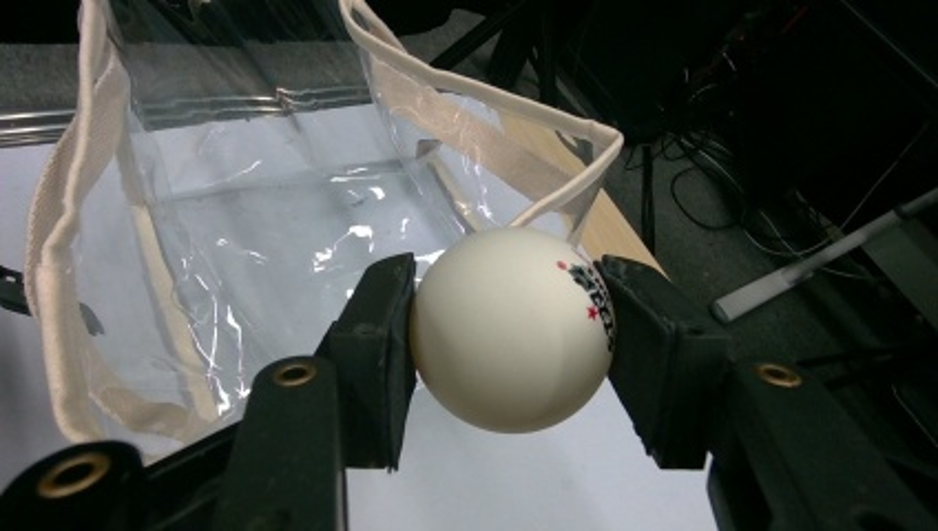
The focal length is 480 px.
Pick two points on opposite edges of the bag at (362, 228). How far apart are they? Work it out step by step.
Real size ~ 24.6 cm
Edge pixels: (29, 228), (580, 228)
Size in the image = 580 - 29 = 551 px
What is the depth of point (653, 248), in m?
1.417
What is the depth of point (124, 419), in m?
0.160
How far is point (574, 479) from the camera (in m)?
0.343
